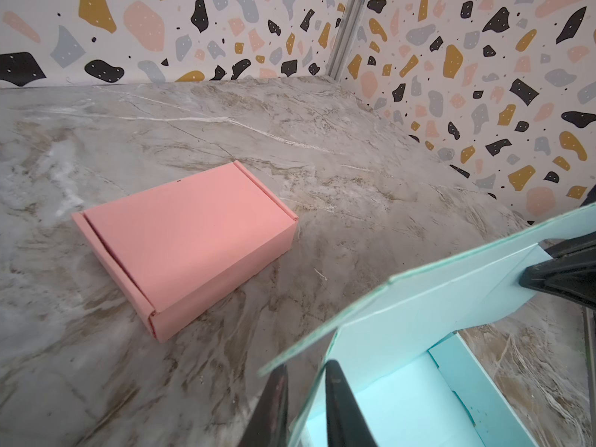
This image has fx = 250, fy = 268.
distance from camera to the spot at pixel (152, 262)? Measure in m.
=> 0.187 m
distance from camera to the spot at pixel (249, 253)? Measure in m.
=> 0.217 m
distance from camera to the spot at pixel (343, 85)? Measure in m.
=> 0.770 m
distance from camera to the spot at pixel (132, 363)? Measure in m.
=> 0.179 m
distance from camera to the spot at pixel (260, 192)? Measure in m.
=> 0.269 m
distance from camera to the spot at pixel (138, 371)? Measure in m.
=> 0.177 m
